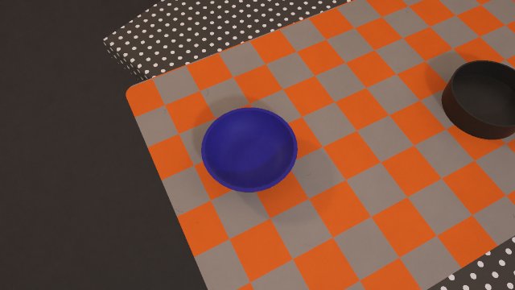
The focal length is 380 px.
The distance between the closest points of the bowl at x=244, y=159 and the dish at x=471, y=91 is 14.8 cm.
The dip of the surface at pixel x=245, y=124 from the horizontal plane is 47 deg.
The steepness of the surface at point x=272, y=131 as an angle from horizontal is 46 deg.
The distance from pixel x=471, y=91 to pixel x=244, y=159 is 22.8 cm.
